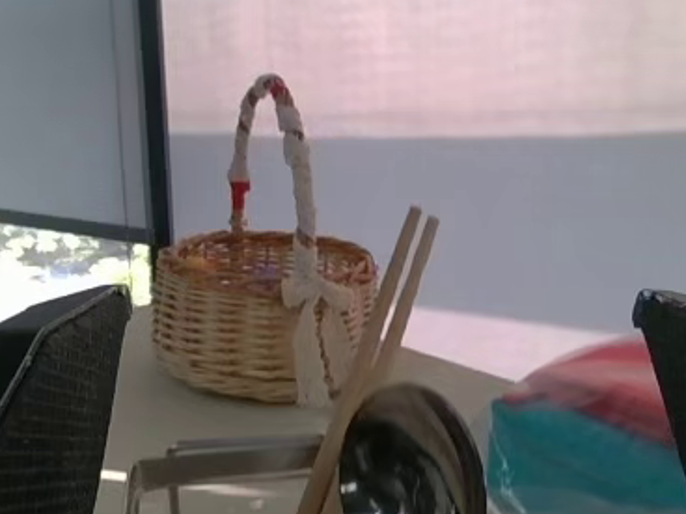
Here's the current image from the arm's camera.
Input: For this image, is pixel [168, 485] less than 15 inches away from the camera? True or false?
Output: True
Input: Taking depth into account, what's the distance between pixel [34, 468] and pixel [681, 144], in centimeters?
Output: Roughly 73.8 centimeters
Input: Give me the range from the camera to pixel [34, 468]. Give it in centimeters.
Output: Roughly 6.8 centimeters
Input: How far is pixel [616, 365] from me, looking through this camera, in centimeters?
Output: Roughly 44.4 centimeters
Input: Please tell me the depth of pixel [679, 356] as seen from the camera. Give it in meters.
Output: Roughly 0.096 meters
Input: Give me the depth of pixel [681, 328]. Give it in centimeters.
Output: Roughly 9.6 centimeters
